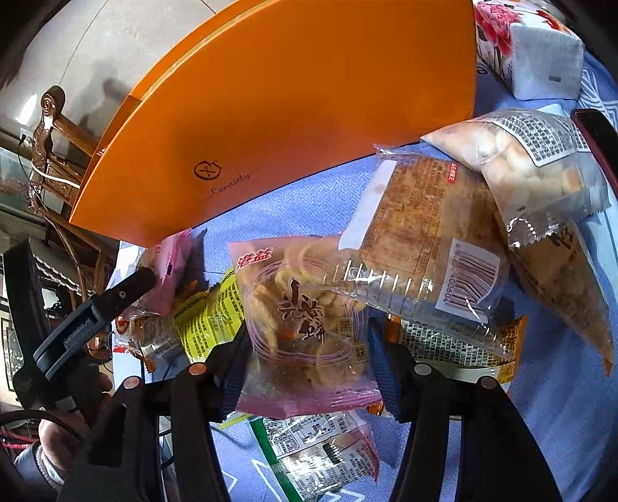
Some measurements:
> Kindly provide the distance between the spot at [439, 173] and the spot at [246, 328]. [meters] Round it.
approximately 0.12 meters
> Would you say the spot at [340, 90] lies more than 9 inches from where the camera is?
no
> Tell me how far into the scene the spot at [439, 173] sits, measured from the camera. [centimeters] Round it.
approximately 10 centimeters
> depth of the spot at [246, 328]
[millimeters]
approximately 103 millimeters
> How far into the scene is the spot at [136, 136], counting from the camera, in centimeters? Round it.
approximately 9 centimeters
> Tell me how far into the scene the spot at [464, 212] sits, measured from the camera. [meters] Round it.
approximately 0.09 meters
